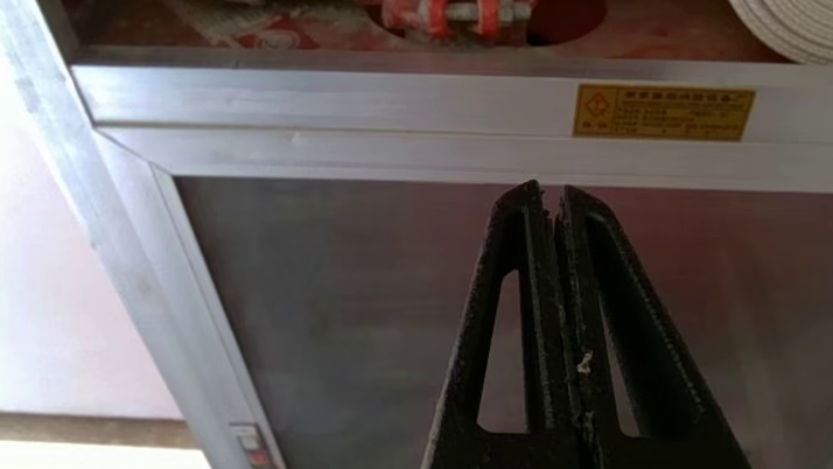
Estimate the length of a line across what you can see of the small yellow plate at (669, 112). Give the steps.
Physical span ≈ 9.4 cm
Opposite edges: (574, 109), (751, 115)
Apparent span = √((751 − 574)² + (115 − 109)²) = 177 px
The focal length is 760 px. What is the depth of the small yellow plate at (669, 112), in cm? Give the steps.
Distance from the camera = focal length × physical span / apparent span = 760 × 9.4 / 177 = 40.4 cm
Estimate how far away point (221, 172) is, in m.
0.446
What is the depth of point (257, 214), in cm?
47.3
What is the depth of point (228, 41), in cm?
43.2
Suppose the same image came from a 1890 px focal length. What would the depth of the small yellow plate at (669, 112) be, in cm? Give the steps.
Distance from the camera = focal length × physical span / apparent span = 1890 × 9.4 / 177 = 100.4 cm
